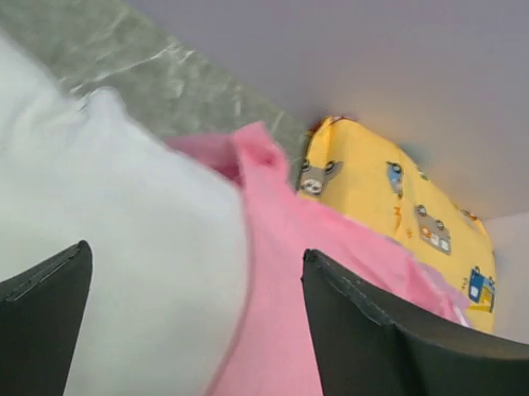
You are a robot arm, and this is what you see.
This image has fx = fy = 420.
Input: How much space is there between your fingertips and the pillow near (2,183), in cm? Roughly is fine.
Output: 12 centimeters.
